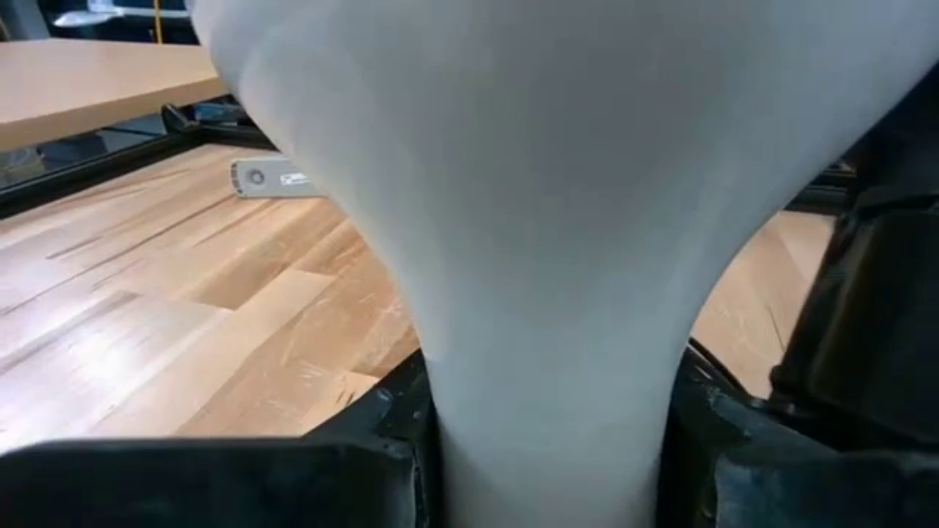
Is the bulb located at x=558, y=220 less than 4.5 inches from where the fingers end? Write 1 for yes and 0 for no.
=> 1
